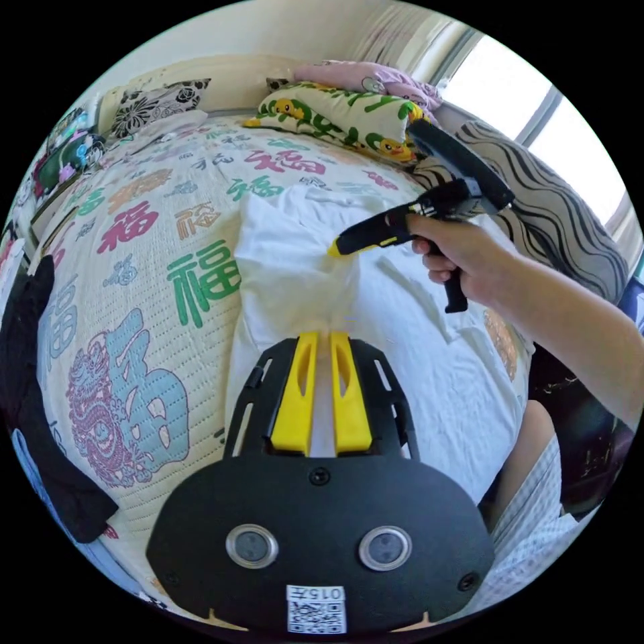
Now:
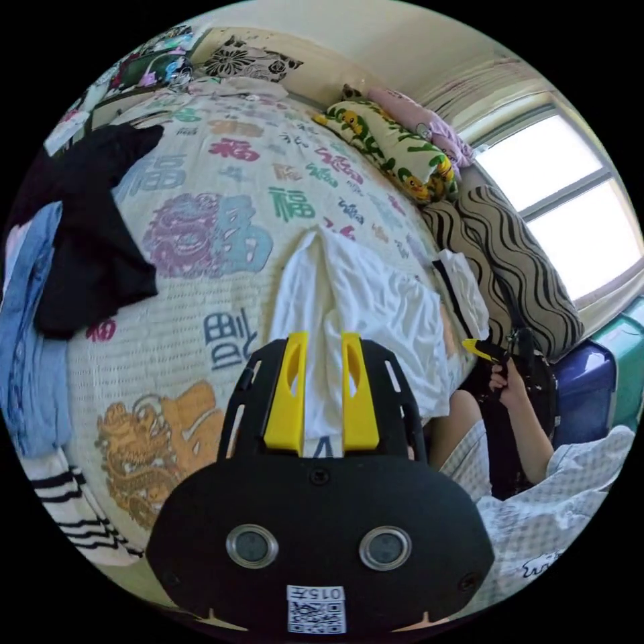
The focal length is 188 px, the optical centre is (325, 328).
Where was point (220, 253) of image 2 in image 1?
[134, 444]
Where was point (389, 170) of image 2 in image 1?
[355, 143]
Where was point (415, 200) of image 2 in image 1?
[401, 165]
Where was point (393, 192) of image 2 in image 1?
[371, 167]
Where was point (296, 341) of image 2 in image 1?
moved
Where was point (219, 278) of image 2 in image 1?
[151, 482]
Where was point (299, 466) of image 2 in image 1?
on the gripper
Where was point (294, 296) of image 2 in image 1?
hidden
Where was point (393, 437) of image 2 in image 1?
on the gripper
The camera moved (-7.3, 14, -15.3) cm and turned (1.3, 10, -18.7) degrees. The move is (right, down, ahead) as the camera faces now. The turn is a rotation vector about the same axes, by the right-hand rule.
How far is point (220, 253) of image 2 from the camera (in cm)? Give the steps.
Same point in image 1: (134, 444)
Lens distortion: too large to triangulate
Depth by eye: about 21.0 cm
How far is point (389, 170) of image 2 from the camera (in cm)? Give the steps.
Same point in image 1: (355, 143)
Lens distortion: too large to triangulate
Depth by eye: about 77.1 cm
